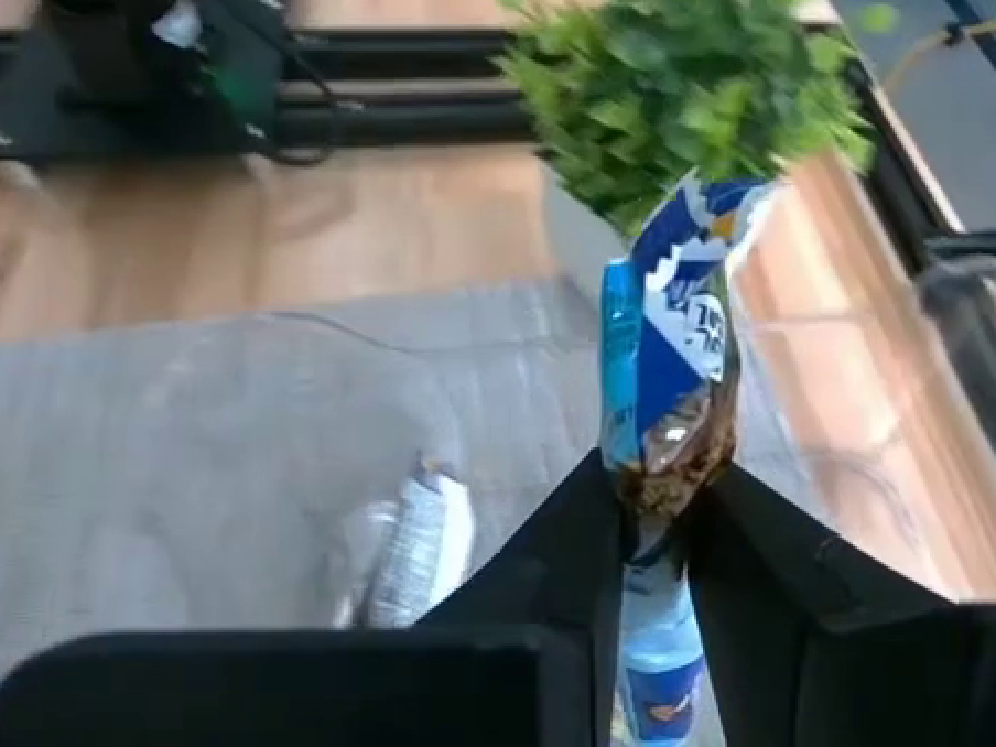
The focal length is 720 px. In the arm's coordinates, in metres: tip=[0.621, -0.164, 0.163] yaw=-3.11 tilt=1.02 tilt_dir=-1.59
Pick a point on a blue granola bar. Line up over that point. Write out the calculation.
Blue granola bar: at (670, 362)
Where the gripper would land: (647, 474)
Gap right in the picture ≈ -0.002 m
Gap up in the picture ≈ -0.002 m
Picture right, in the arm's axes = (cos(yaw), sin(yaw)) = (cos(-3.11), sin(-3.11)) = (-1.000, -0.032)
Picture up, in the arm's axes = (-sin(yaw), cos(yaw)) = (0.032, -1.000)
Move = gap right * picture right + gap up * picture up = -0.002 * (-1.000, -0.032) + (-0.002) * (0.032, -1.000) = (0.002, 0.002) m
Goal = tip + move = (0.621, -0.164) + (0.002, 0.002) = (0.623, -0.162) m
Length of the move = sqrt(0.002^2 + 0.002^2) = 0.003 m
Lined up before moving (within 0.02 m)? 0.003 < 0.02, so yes
